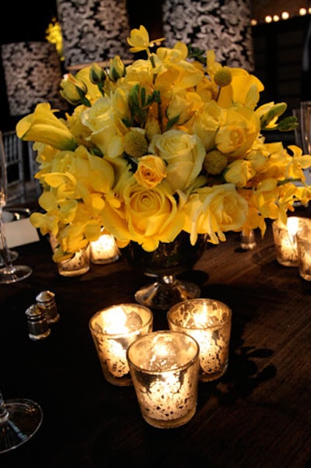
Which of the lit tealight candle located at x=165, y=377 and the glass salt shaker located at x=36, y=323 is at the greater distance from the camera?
The glass salt shaker
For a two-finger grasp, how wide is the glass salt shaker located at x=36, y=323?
19 mm
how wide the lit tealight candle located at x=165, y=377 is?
53 mm
